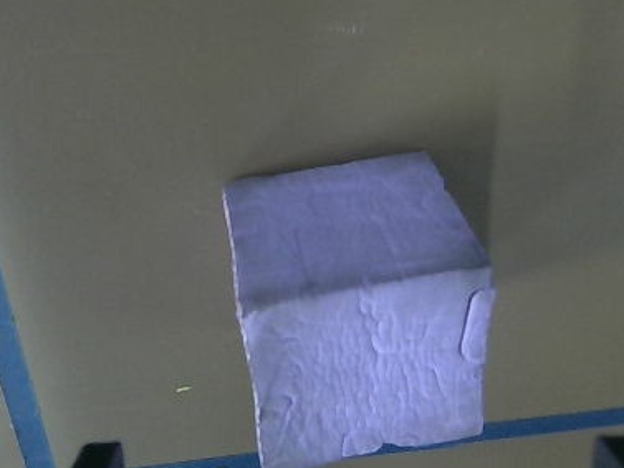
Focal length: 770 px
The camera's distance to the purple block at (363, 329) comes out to 178 millimeters.
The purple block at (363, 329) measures 59 millimeters across.
